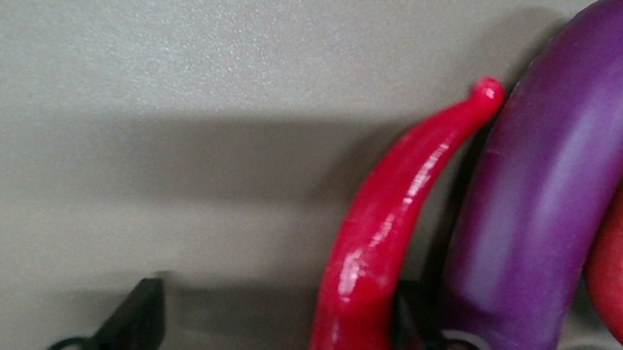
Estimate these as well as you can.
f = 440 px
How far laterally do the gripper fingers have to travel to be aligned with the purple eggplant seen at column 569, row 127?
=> right 9 centimeters
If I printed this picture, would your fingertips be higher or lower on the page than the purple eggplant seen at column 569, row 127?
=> lower
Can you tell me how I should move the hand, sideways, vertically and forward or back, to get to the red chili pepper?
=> right 2 centimeters / down 0 centimeters / back 3 centimeters
